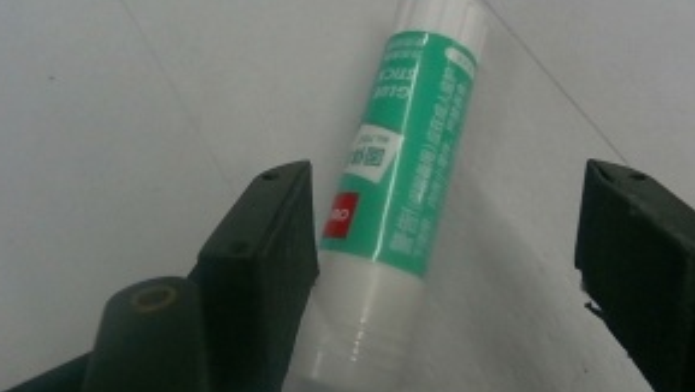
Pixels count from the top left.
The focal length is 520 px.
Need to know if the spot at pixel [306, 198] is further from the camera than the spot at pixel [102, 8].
nope

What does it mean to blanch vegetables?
Boil briefly, then cool in ice water

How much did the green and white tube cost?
I can't tell its price from the photo.

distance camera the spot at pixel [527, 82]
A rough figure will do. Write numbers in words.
fourteen centimetres

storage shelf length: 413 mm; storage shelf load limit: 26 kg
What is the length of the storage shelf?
The storage shelf is 413 mm long.

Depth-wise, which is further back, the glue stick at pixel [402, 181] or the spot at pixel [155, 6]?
the spot at pixel [155, 6]

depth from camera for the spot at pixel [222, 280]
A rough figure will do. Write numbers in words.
seven centimetres

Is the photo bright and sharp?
No, it is rather dim and a bit soft and grainy.

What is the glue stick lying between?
The two dark gripper fingers

